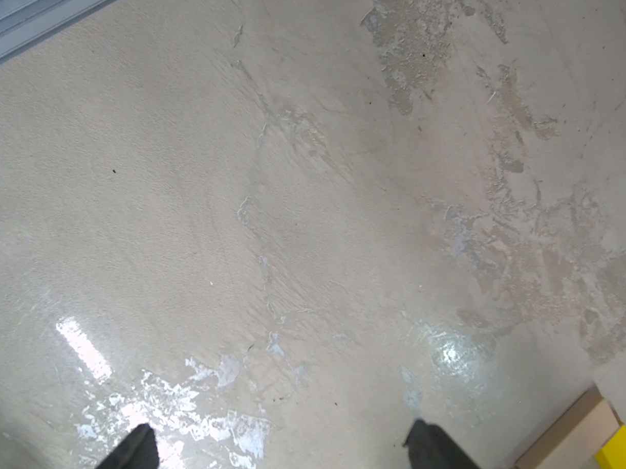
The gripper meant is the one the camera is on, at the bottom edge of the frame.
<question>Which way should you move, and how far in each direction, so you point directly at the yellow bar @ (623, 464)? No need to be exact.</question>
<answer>right by 272 mm; down by 191 mm</answer>
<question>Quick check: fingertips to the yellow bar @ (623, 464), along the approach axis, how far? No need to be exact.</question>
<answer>approximately 116 mm</answer>
